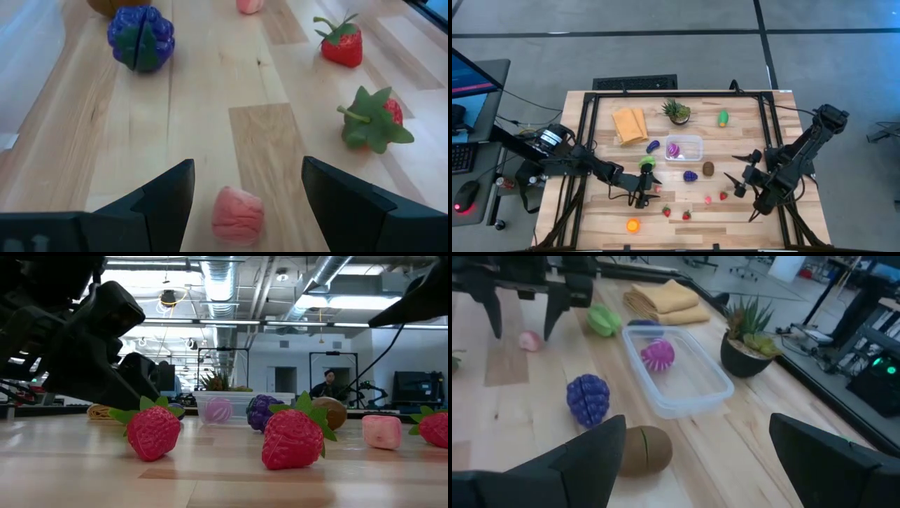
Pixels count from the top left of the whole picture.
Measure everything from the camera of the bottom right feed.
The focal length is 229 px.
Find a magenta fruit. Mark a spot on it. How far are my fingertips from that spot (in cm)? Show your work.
Where the fingertips would meet: pixel (698, 422), depth ~ 10.9 cm
Magenta fruit: pixel (657, 355), depth ~ 35.3 cm
Forward = object depth - fingertip depth = 35.3 - 10.9 = 24.4 cm
Right of the fingertips ~ -4.0 cm
Down from the fingertips ~ -6.2 cm
Straight-line distance = sqrt(forward**2 + right**2 + down**2) = sqrt(24.4**2 + (-4.0)**2 + (-6.2)**2) = 25.5 cm
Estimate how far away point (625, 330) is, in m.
0.353
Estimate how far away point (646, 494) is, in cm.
23.1
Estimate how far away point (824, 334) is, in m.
3.189
